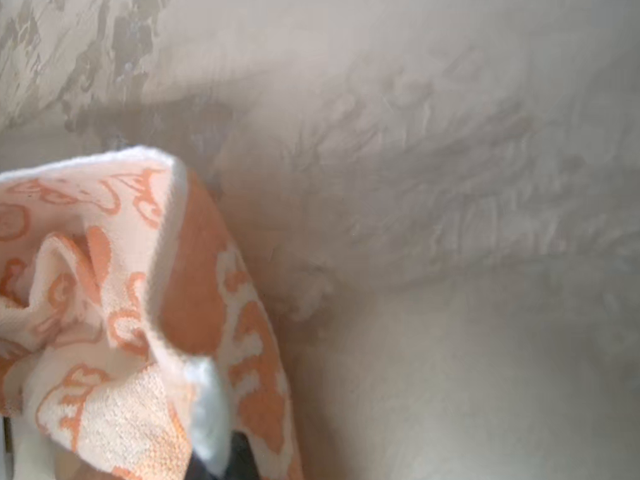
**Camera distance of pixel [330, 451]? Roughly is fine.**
15 cm

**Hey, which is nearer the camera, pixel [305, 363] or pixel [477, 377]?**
pixel [477, 377]

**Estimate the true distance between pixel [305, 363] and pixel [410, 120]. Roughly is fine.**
8 cm

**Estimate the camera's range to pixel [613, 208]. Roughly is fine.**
11 cm

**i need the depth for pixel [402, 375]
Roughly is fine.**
14 cm

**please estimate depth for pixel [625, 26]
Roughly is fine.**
11 cm

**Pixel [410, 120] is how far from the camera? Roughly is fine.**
13 cm

